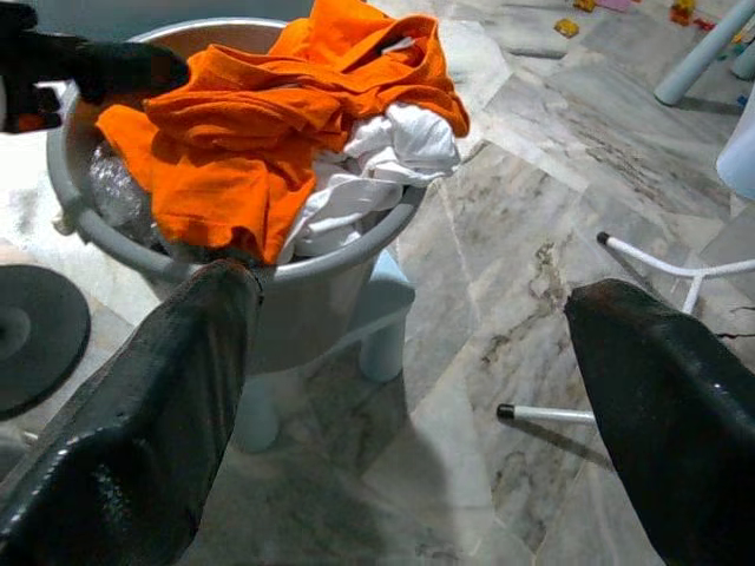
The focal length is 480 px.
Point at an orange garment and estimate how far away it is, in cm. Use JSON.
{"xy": [221, 147], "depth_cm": 36.9}
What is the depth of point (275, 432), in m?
0.817
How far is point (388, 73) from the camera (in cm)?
41.3
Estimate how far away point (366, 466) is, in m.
0.829
